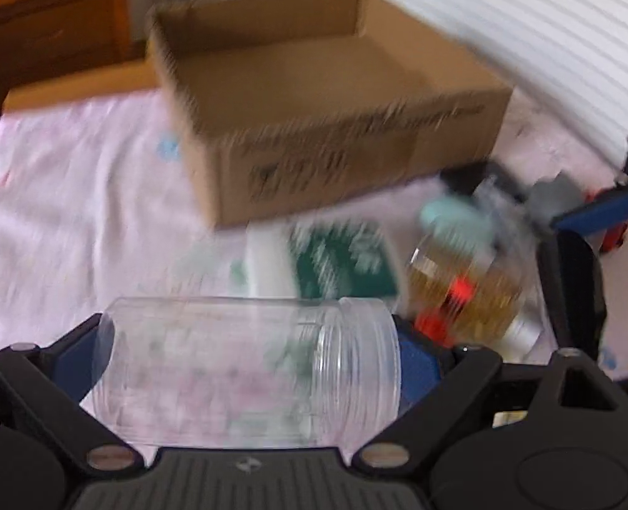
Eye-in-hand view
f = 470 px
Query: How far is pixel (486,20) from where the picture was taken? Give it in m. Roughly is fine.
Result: 0.59 m
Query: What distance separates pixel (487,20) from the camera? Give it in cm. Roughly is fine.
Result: 59 cm
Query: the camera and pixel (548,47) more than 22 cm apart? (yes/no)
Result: yes
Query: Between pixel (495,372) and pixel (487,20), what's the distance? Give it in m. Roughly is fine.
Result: 0.66 m
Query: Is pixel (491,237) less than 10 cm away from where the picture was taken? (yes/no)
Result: no
